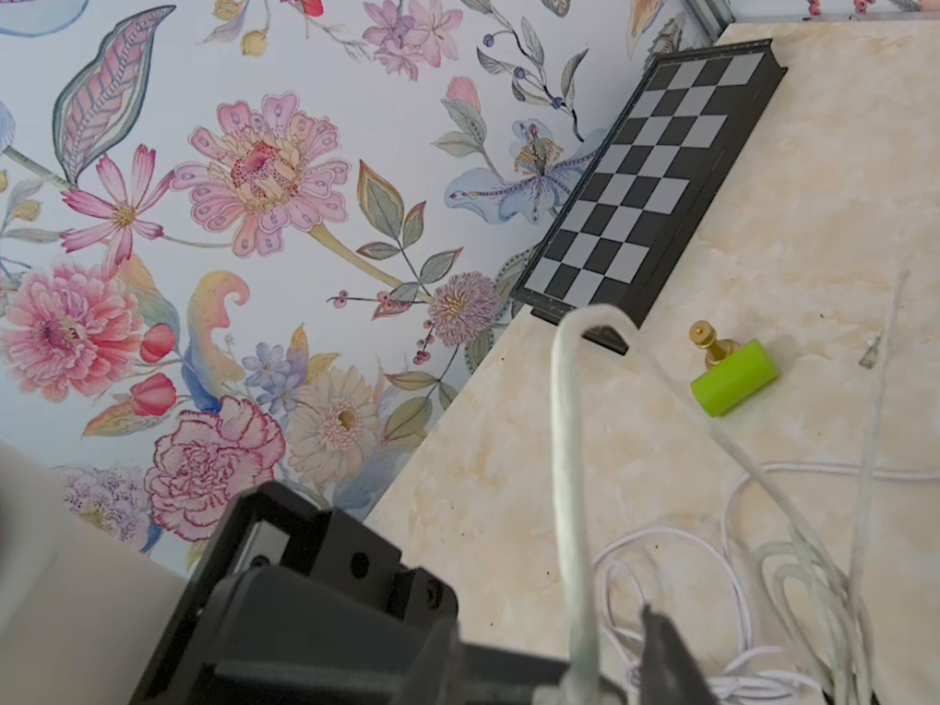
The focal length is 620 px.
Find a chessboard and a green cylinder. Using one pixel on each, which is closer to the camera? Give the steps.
Chessboard: at (624, 228), depth ≈ 59.8 cm
Green cylinder: at (741, 374), depth ≈ 44.3 cm
Comparison: 44.3 < 59.8
Answer: green cylinder
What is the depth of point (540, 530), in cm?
52.5
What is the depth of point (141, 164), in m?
0.545
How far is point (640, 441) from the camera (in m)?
0.502
